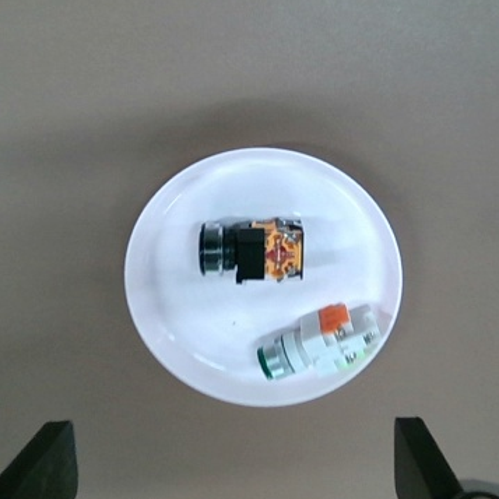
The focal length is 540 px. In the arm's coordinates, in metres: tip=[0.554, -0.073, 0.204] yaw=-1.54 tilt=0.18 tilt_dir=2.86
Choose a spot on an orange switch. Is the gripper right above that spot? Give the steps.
Orange switch: pixel (252, 250)
Where the gripper would land: (265, 243)
Gap right in the picture ≈ -0.008 m
Gap up in the picture ≈ -0.005 m
Picture right, in the arm's axes = (cos(yaw), sin(yaw)) = (cos(-1.54), sin(-1.54)) = (0.031, -1.000)
Picture up, in the arm's axes = (-sin(yaw), cos(yaw)) = (1.000, 0.031)
Move = gap right × picture right + gap up × picture up = -0.008 × (0.031, -1.000) + (-0.005) × (1.000, 0.031) = (-0.005, 0.008) m
Goal = tip + move = (0.554, -0.073) + (-0.005, 0.008) = (0.549, -0.065) m
Distance to move = √((-0.005)² + 0.008²) = 0.009 m
Lined up (within 0.02 m)? 0.009 < 0.02, so yes
